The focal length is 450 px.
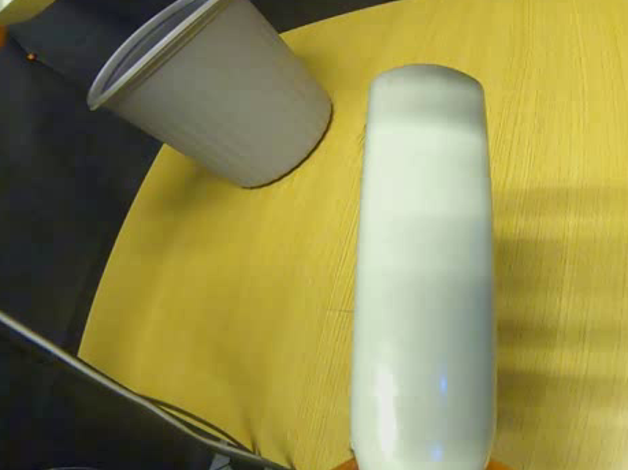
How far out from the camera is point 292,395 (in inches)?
14.80

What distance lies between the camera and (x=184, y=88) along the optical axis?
1.252 feet

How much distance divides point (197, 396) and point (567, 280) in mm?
396

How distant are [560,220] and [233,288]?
1.137 feet

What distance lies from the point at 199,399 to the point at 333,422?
182 millimetres

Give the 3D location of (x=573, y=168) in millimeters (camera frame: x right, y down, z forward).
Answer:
(209, -69, 311)

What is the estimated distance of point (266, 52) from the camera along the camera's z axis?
41.9cm

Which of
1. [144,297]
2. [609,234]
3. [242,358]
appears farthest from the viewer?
[144,297]

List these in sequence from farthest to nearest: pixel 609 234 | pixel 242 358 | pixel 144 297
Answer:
pixel 144 297 → pixel 242 358 → pixel 609 234

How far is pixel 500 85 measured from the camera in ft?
1.289

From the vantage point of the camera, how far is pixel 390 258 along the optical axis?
0.095 metres

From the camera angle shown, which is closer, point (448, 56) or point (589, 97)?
point (589, 97)

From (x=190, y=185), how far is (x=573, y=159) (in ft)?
1.738

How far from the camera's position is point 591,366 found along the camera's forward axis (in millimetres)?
239

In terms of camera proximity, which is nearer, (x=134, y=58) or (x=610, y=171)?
(x=610, y=171)

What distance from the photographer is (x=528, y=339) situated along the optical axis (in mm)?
275

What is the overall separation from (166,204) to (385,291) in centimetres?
64.5

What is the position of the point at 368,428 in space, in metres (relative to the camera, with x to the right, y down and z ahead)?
(0.010, 0.047, 0.085)

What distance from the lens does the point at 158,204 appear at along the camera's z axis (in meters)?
0.699

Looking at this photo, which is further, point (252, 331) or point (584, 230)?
point (252, 331)

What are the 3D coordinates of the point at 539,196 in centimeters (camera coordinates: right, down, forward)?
(18.0, -4.0, 31.9)

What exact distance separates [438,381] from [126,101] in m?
0.396

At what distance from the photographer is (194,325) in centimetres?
50.0
